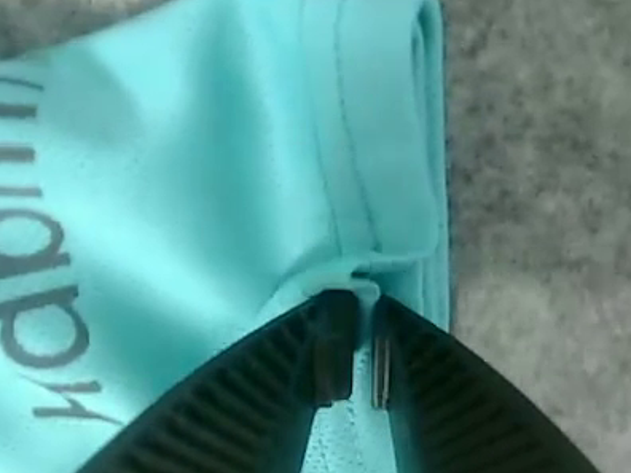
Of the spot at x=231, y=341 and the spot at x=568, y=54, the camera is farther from the spot at x=231, y=341.
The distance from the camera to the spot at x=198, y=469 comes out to 3.6 in.
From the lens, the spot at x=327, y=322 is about 4.7 in away.
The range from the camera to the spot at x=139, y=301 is 5.0 in.
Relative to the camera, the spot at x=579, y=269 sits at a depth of 4.8 in.
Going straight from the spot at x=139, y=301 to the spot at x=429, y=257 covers 2.0 in.
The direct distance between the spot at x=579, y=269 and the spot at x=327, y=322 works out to 1.7 in.
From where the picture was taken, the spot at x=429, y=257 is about 4.6 in away.
